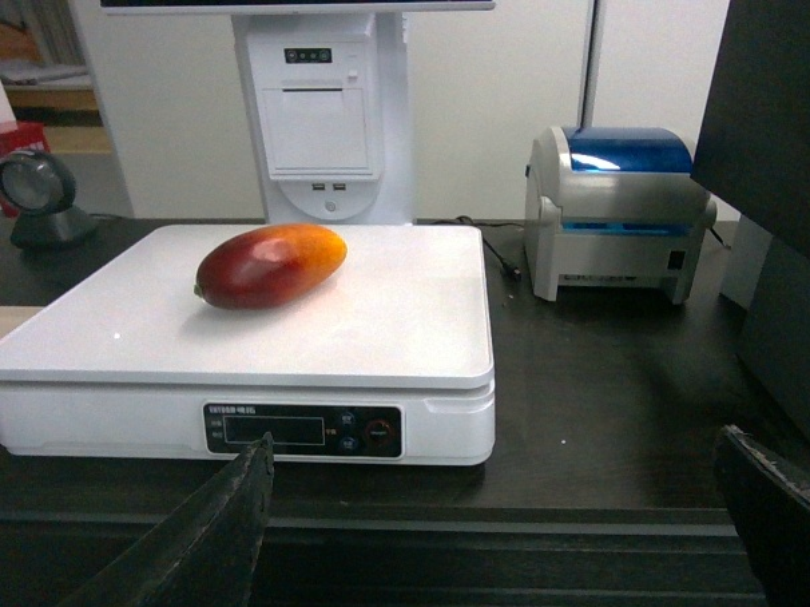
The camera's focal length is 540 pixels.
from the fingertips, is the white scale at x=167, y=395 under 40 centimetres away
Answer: yes
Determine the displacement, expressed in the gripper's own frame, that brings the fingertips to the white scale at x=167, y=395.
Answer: 19.0 centimetres left, 14.2 centimetres down, 20.6 centimetres forward
